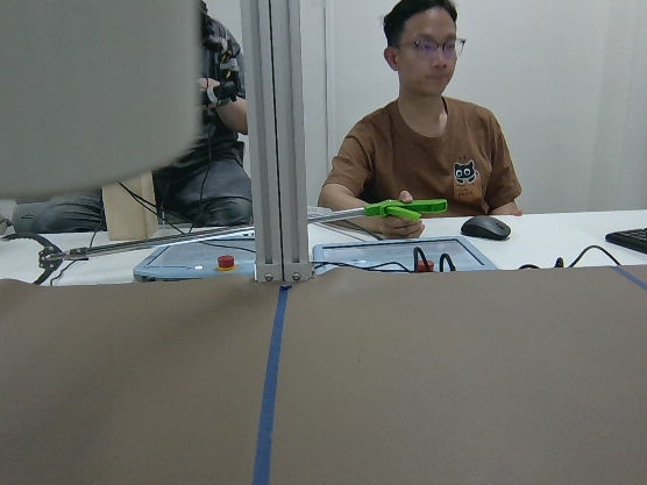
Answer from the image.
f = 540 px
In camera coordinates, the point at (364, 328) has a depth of 52.0 cm.
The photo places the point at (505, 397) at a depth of 40.1 cm.
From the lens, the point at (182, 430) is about 37.1 cm away.
